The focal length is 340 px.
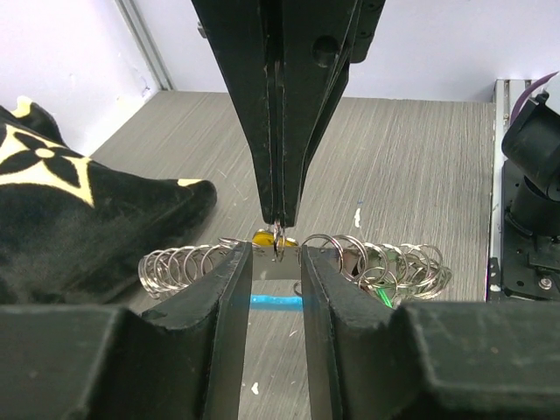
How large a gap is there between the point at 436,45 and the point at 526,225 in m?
0.36

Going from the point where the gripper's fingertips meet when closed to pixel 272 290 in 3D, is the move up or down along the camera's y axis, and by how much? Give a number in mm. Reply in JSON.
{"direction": "down", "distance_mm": 74}

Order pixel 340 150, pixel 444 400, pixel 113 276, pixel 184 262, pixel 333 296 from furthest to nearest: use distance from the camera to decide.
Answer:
pixel 340 150 → pixel 113 276 → pixel 184 262 → pixel 333 296 → pixel 444 400

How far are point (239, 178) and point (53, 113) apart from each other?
0.40 metres

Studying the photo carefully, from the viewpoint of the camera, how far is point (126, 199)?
39.0 cm

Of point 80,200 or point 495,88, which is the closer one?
point 80,200

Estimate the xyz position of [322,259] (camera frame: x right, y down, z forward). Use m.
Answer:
(0.015, 0.017, 0.121)

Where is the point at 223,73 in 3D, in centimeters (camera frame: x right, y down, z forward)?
(-1.8, -4.5, 11.1)

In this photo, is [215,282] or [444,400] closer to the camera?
[444,400]

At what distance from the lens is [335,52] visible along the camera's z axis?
0.339ft

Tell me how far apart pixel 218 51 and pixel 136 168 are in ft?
1.88

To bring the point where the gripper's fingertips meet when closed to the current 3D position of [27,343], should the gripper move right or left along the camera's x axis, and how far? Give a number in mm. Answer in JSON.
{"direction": "left", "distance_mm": 22}

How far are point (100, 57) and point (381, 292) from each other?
0.78 metres

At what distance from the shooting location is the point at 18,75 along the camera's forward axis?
579 millimetres

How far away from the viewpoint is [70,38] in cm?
64.6

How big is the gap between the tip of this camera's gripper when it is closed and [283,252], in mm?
9

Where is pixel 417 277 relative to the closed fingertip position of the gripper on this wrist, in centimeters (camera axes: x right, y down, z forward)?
(6.9, 1.5, 1.6)

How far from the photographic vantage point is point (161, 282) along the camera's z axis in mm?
179

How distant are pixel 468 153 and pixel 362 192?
16.3cm

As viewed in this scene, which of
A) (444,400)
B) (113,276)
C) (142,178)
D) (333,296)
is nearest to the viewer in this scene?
(444,400)

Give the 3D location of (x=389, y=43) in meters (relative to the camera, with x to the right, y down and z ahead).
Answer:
(0.192, -0.295, 0.596)

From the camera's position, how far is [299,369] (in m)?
0.34

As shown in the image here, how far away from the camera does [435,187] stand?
453 millimetres

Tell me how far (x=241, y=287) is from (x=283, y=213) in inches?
1.94

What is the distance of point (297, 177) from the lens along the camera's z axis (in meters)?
0.14

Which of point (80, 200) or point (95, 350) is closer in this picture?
point (95, 350)

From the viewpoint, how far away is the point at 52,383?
0.03 metres
